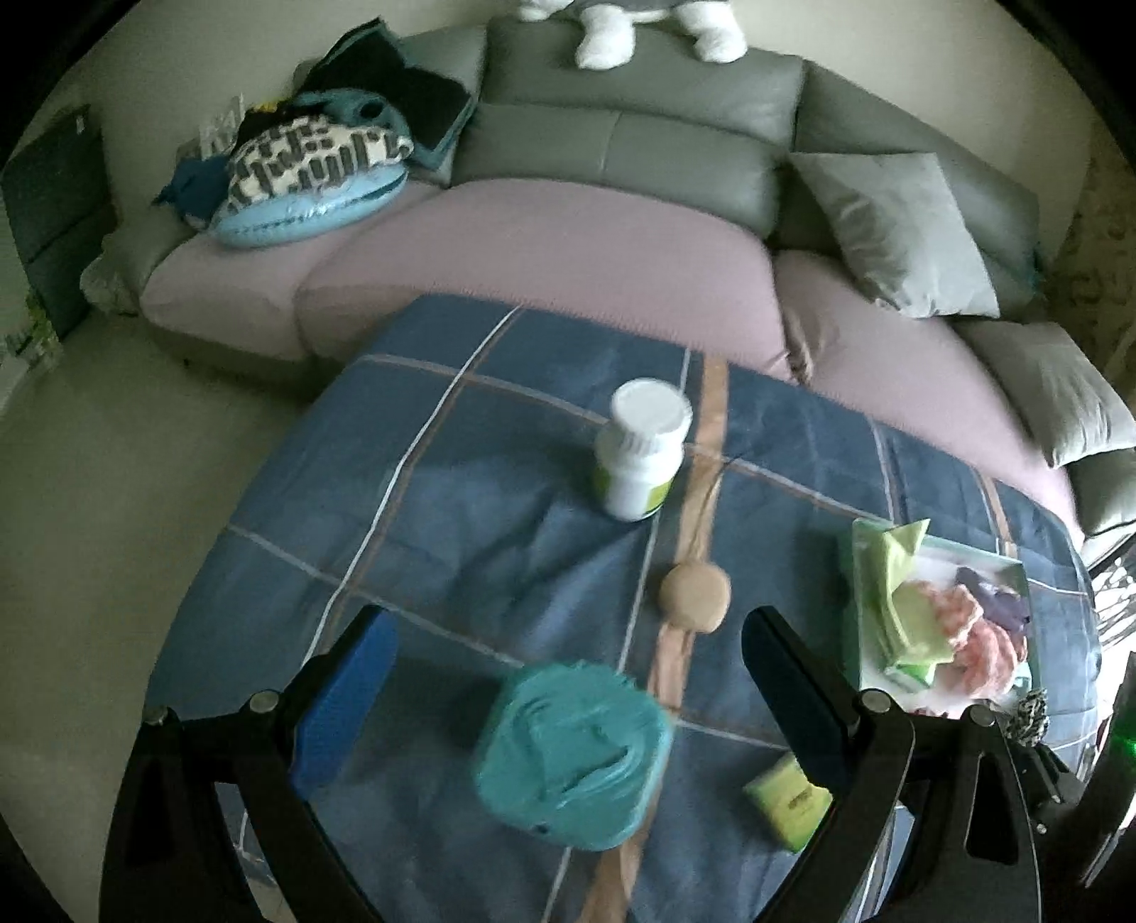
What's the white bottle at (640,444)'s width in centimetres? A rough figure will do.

6 centimetres

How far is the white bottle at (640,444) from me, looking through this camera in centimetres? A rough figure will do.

25 centimetres

